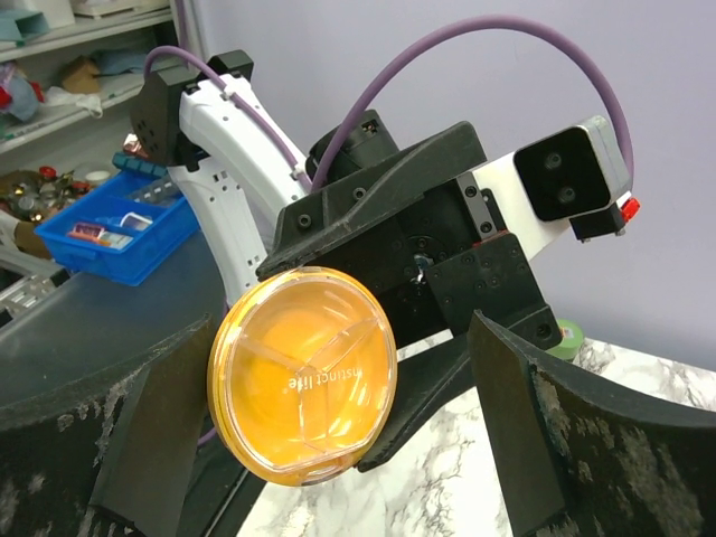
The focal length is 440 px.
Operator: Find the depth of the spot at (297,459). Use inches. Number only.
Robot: 5.7
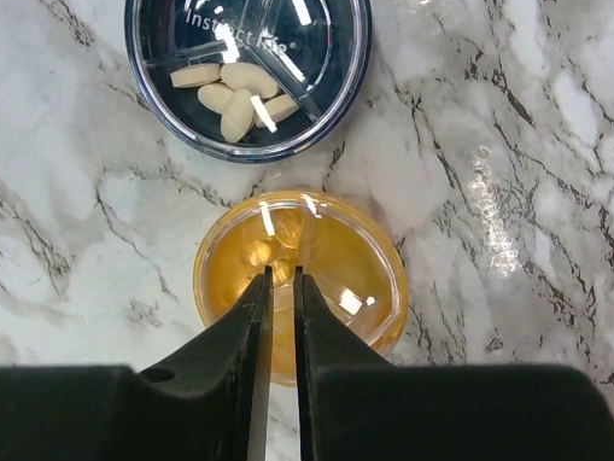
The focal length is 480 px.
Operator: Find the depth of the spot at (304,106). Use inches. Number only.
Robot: 5.6
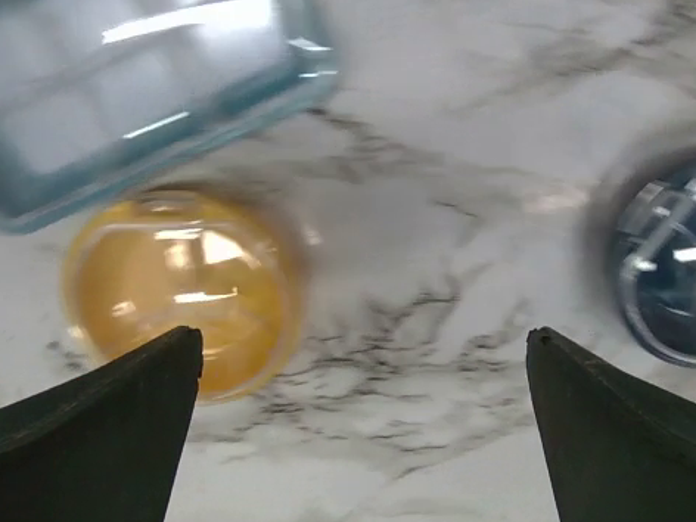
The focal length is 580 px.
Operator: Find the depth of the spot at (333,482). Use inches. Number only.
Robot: 9.4
